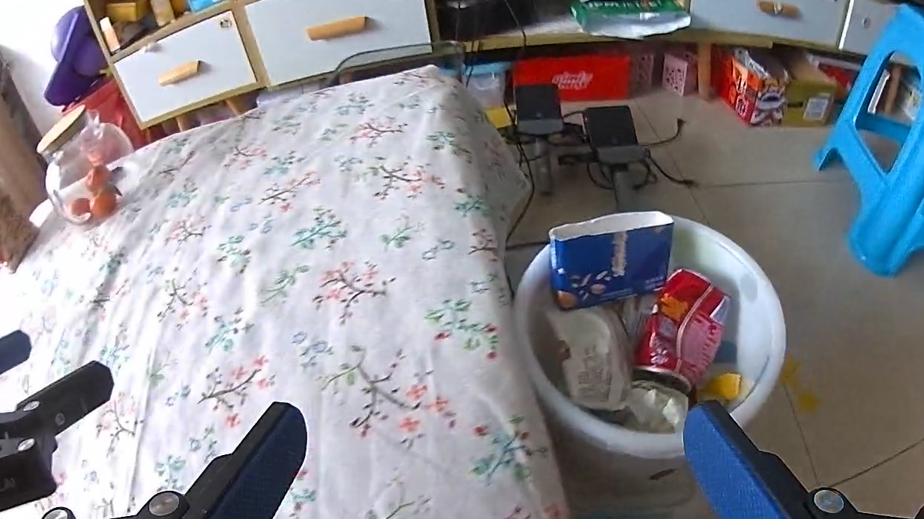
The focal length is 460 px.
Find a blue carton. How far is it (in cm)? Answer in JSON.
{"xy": [611, 257], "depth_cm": 31.3}
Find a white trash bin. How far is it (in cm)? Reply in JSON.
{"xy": [648, 485], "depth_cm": 37.1}
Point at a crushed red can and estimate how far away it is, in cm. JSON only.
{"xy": [685, 324], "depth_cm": 31.9}
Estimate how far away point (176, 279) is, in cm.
33.1
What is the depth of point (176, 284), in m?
0.33
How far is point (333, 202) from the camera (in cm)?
37.0
